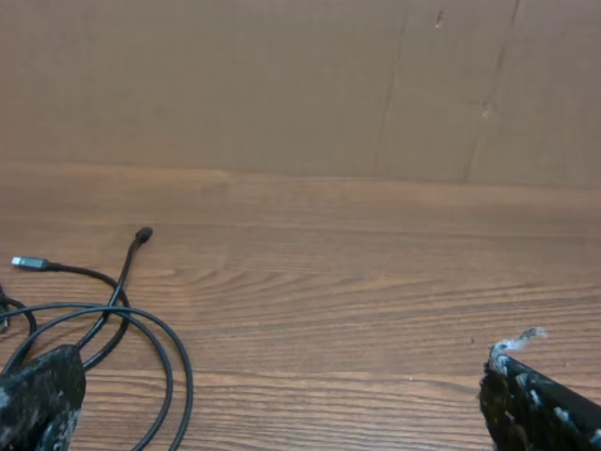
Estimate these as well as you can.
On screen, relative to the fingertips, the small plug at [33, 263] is higher.
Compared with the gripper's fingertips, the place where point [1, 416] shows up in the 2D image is lower.
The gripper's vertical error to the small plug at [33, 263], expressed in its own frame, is 12 centimeters down.
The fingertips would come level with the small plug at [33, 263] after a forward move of 25 centimeters.
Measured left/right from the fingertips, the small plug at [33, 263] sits 24 centimeters left.
